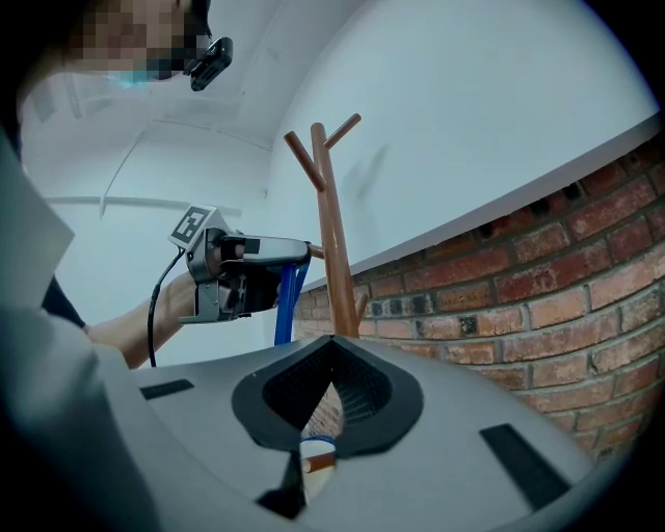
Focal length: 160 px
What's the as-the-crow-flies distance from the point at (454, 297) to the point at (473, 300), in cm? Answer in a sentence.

The point at (454, 297) and the point at (473, 300) are 3.9 cm apart.

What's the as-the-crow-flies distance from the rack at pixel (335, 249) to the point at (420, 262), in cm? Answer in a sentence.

The rack at pixel (335, 249) and the point at (420, 262) are 25.1 cm apart.

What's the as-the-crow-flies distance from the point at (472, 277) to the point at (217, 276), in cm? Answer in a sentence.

The point at (472, 277) and the point at (217, 276) are 42.2 cm apart.

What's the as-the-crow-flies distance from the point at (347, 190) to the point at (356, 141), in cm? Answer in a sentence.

The point at (347, 190) and the point at (356, 141) are 13.4 cm apart.

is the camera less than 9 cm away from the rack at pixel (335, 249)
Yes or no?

No

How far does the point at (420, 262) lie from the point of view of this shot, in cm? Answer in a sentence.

The point at (420, 262) lies at roughly 35.0 cm from the camera.

